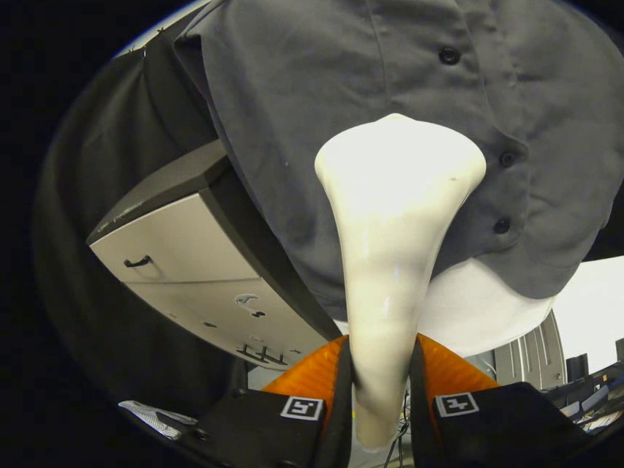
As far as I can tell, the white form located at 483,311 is 9.1 inches from the camera.
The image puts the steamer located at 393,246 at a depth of 4.3 inches.
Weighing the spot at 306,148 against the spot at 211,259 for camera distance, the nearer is the spot at 306,148.
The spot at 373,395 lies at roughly 3.8 inches from the camera.
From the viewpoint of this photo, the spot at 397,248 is 4.2 inches away.
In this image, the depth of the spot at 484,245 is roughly 7.2 inches.
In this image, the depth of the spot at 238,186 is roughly 10.8 inches.
